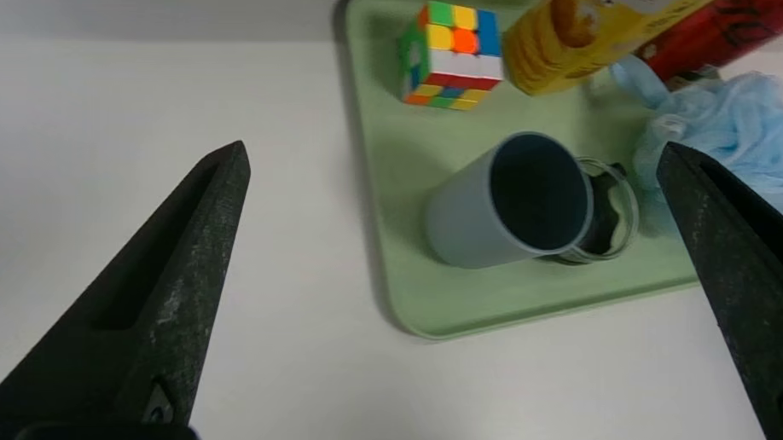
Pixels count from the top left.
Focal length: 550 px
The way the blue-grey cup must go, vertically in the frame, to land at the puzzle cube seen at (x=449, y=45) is up.
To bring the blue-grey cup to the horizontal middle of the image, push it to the left.
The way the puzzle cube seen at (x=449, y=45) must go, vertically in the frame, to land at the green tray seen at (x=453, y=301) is down.
